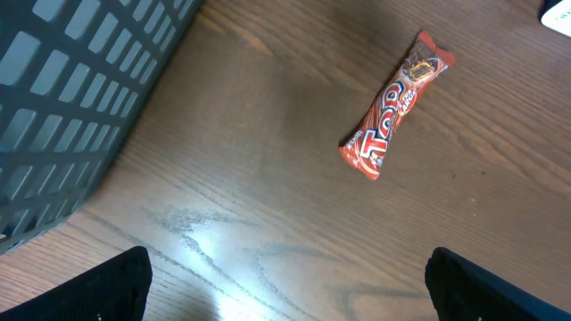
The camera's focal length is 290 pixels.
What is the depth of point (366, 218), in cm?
34.3
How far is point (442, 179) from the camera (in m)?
0.349
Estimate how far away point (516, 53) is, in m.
0.356
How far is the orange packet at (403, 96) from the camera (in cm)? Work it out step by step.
Physical span ≈ 17.9 cm
Endpoints: (355, 167), (438, 47)
Span in pixels = sqrt((438 - 355)^2 + (167 - 47)^2) = 146 px
Distance from the camera = focal length * physical span / span in pixels = 290 * 17.9 / 146 = 35.6 cm
